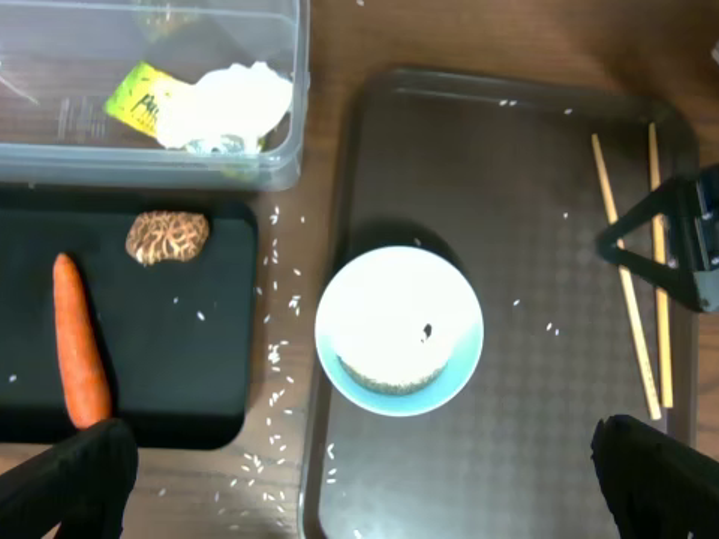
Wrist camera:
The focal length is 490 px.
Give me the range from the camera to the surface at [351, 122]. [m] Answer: 0.413
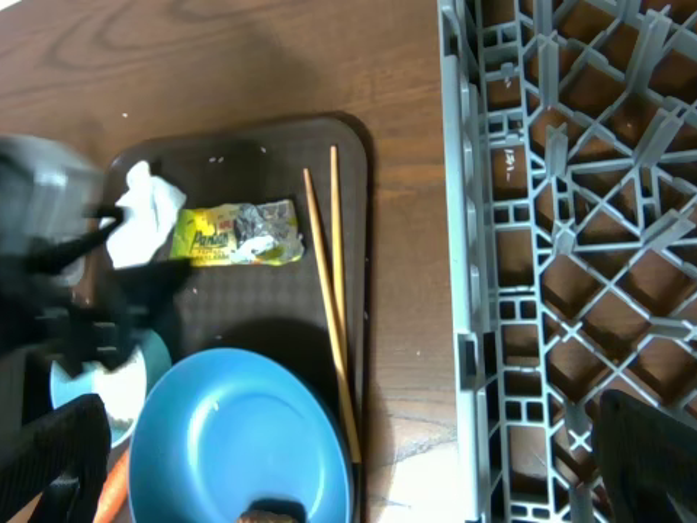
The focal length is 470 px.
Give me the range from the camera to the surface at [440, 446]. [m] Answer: 0.346
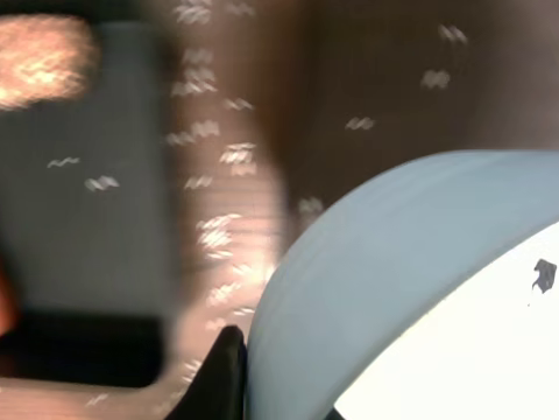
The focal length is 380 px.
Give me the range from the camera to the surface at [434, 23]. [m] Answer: 0.174
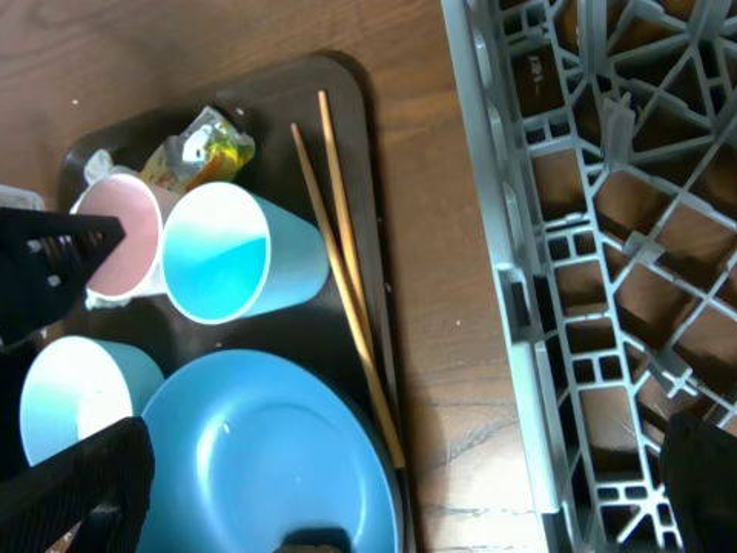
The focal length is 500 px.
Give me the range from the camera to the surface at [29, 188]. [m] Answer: 0.492
